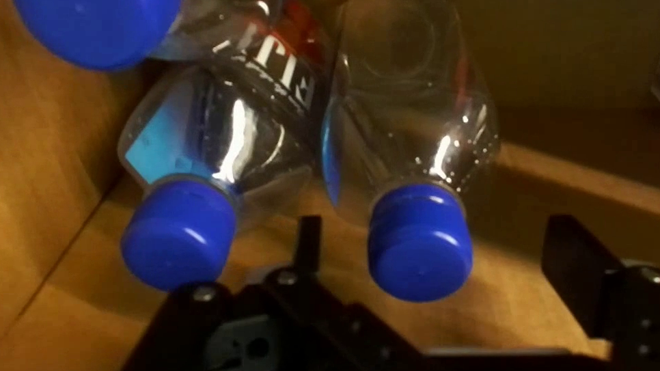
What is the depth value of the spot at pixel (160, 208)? 14.1 cm
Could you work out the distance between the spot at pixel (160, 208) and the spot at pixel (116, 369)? 6.1 cm
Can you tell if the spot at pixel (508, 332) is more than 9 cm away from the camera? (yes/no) yes
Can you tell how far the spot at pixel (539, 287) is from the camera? 18.8 cm
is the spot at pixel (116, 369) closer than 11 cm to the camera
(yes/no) no
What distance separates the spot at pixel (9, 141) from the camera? 17.6 cm
